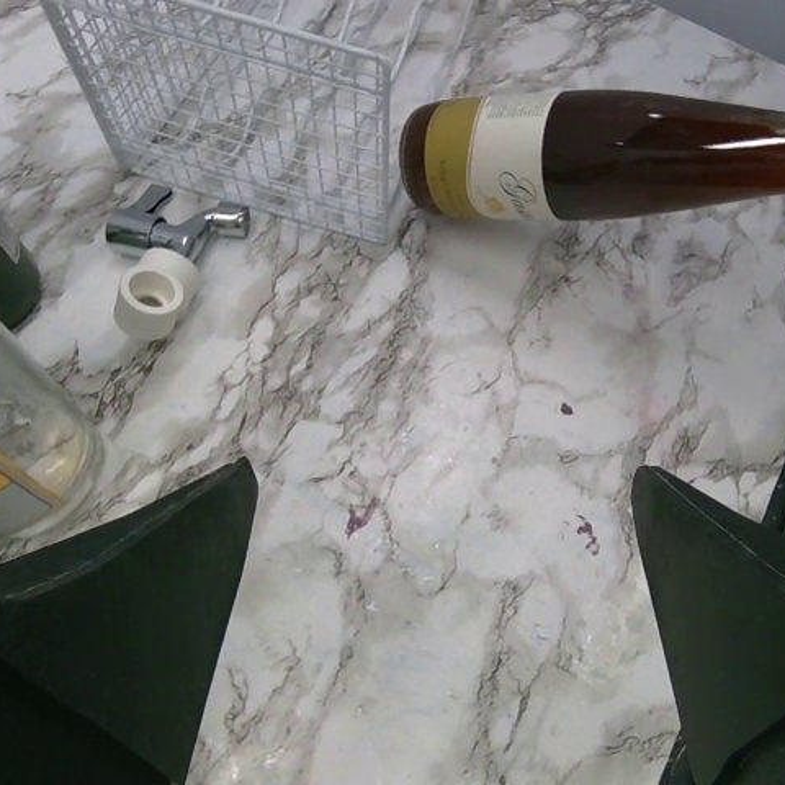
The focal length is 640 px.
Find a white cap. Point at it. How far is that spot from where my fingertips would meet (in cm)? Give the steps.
Where the fingertips would meet: pixel (442, 481), depth ≈ 14.9 cm
White cap: pixel (159, 287), depth ≈ 37.5 cm
Ahead = object depth − fingertip depth = 37.5 − 14.9 = 22.6 cm
Right of the fingertips ≈ -17.7 cm
Down from the fingertips ≈ -8.6 cm
Distance = √(ahead² + right² + down²) = √(22.6² + (-17.7)² + (-8.6)²) = 30.0 cm
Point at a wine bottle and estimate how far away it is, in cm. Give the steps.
Pixel: (576, 154)
Edge pixels: (619, 90), (619, 218)
Size in pixels = 218 − 90 = 128 px
Actual size ≈ 6.8 cm
Distance from the camera = focal length × actual size / size in pixels = 640 × 6.8 / 128 = 34.0 cm
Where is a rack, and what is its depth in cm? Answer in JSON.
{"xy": [290, 131], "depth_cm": 49.9}
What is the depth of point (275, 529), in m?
0.362
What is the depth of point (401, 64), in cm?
55.0
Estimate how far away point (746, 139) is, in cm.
32.6
